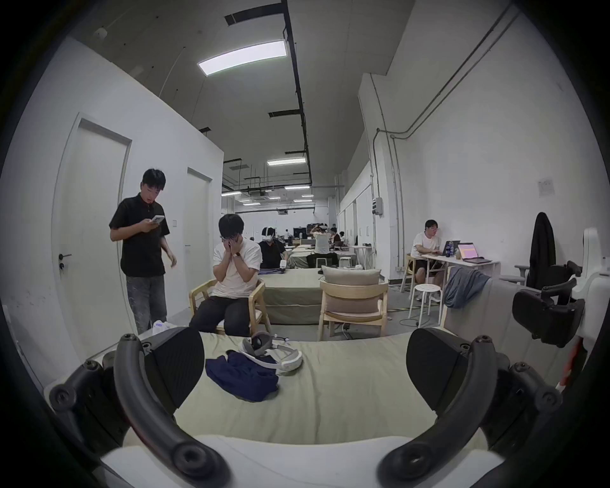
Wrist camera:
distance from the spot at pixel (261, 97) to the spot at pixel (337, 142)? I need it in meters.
4.045 m
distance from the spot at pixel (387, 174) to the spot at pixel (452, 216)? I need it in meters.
1.658 m
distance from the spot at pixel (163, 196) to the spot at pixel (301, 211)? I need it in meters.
6.188 m
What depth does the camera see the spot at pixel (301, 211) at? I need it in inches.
306.2 in
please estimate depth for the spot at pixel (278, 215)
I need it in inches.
308.2 in
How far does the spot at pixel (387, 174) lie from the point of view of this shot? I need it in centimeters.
334.8 cm
